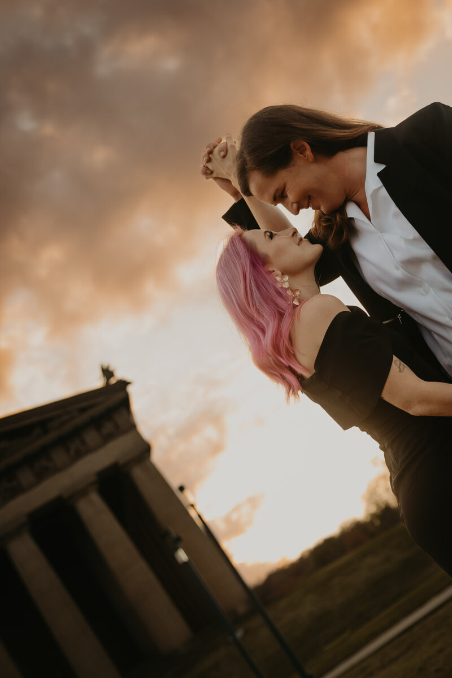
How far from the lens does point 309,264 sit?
11.3ft

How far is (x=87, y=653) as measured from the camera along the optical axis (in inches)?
714

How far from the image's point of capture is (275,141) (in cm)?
334

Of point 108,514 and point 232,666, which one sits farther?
point 108,514

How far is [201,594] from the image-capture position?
906 inches

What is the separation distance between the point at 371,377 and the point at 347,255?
1.11m

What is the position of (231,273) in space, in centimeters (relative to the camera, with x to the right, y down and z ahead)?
(4, -44, 343)

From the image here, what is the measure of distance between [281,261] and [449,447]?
5.05 ft

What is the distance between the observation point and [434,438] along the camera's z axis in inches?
105

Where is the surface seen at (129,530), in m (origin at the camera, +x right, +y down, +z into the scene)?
(-4.76, 9.44, 25.34)

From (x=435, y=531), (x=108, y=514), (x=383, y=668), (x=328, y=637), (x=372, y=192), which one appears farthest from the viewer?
(x=108, y=514)

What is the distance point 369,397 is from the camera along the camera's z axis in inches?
107

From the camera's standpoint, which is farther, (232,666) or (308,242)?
(232,666)

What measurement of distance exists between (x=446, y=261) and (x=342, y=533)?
53133 millimetres

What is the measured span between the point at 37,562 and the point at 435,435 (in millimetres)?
20023

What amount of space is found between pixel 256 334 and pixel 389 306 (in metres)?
0.89

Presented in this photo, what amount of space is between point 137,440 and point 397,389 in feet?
67.0

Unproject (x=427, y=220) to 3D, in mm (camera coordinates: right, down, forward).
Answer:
(1132, -663, 2877)

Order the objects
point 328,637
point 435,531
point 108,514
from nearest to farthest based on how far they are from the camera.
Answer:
point 435,531 < point 328,637 < point 108,514

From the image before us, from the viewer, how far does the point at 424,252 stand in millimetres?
2924

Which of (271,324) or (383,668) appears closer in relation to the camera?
(271,324)

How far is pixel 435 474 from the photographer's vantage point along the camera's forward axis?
260 centimetres

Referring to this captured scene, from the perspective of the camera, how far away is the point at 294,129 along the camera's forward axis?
3.34 m
